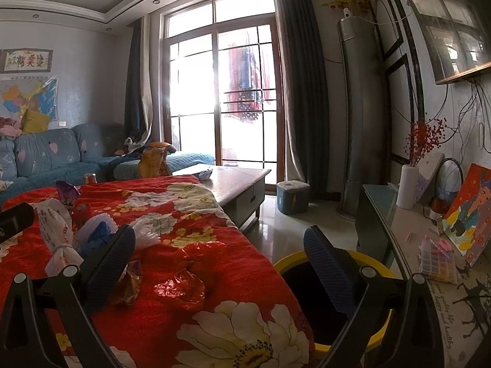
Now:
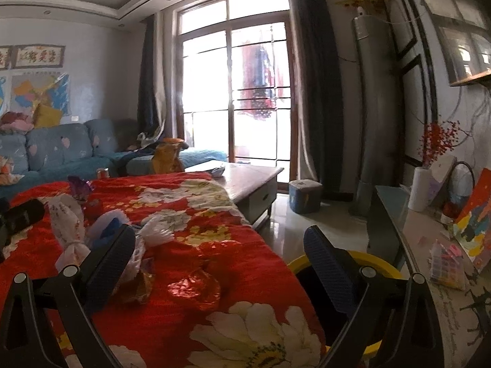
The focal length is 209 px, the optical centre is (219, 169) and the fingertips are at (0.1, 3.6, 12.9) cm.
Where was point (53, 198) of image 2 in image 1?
[42, 203]
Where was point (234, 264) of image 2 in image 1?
[219, 265]
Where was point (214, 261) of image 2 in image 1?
[199, 262]
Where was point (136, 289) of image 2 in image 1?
[124, 291]
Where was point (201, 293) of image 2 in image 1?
[186, 293]
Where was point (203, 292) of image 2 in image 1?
[188, 292]
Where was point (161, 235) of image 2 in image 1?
[147, 238]
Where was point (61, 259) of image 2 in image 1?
[51, 263]
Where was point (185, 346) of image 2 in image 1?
[172, 345]
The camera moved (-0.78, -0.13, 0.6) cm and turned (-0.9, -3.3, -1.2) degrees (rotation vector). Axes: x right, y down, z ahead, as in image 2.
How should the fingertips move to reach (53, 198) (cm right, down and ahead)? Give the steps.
Match in image 1: (42, 203)
Lens distortion: too large to triangulate
Estimated depth ≈ 22.2 cm
Right of the camera ≈ -23.2 cm
Down from the camera ≈ 4.0 cm
Offset = (right, down, depth) - fingertips = (-23.2, 4.0, 22.2) - (0.1, 3.6, 12.9) = (-23.3, 0.4, 9.3) cm
Between the fingers? no
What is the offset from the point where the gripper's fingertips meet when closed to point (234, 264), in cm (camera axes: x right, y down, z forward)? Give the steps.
Match in image 1: (219, 265)
Lens distortion: small
With the camera's turn undone = (219, 265) rotated by (0.9, 3.3, 1.2) degrees = (229, 261)
Disparity in x = 229 - 234 = -5 px, too small to triangulate
Estimated depth ≈ 28.7 cm
Right of the camera ≈ 2.2 cm
Down from the camera ≈ 14.2 cm
Offset = (right, down, depth) - fingertips = (2.2, 14.2, 28.7) - (0.1, 3.6, 12.9) = (2.1, 10.6, 15.8) cm
Between the fingers? no
